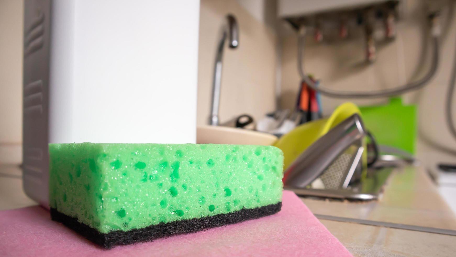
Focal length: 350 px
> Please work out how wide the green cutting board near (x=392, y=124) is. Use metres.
around 0.185 m
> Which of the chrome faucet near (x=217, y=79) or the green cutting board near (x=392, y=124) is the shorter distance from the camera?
the chrome faucet
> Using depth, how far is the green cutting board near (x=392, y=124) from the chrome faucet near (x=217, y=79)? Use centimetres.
around 57.7 cm
